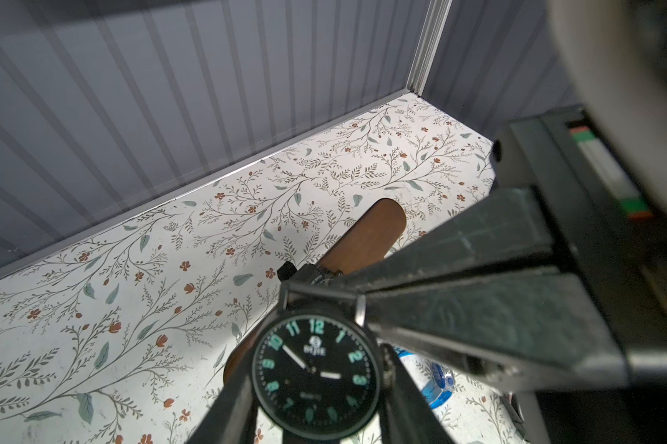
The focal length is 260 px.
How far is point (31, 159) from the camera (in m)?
0.368
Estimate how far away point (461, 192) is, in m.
0.527
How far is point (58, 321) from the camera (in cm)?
37.2
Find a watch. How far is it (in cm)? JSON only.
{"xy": [316, 377], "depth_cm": 6.9}
